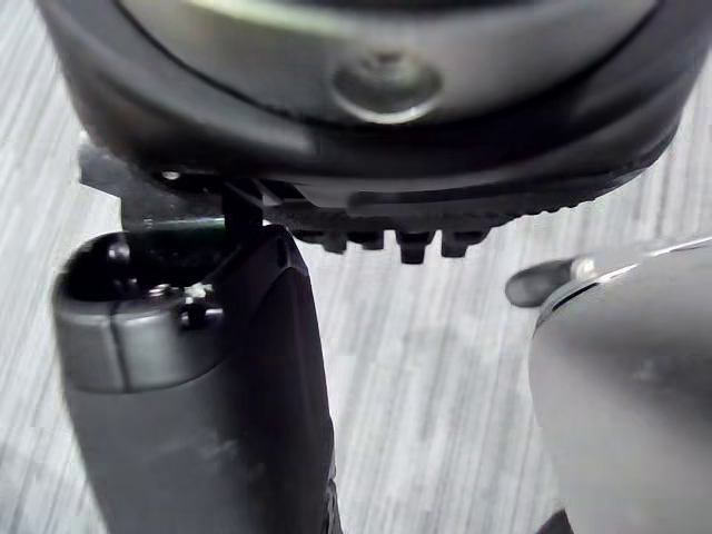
**Along the viewing direction, how far away is pixel x=284, y=427?
a. 14.0 centimeters b. 21.3 centimeters c. 6.0 centimeters d. 9.2 centimeters**
c.

**What's the extra depth of pixel x=391, y=438 beyond pixel x=116, y=253?
a. 31.2 centimeters b. 56.5 centimeters**
b.

**Pixel x=372, y=240 vs pixel x=505, y=254, which is nearer the lens?
a. pixel x=505, y=254 b. pixel x=372, y=240**
b.

**Which is nearer to us in this shot, pixel x=388, y=402 or pixel x=535, y=207?
a. pixel x=388, y=402 b. pixel x=535, y=207**
b.

**Could you work out the distance between pixel x=391, y=438 and pixel x=372, y=240?
a. 19.2 centimeters b. 61.3 centimeters c. 10.7 centimeters d. 34.3 centimeters**
b.

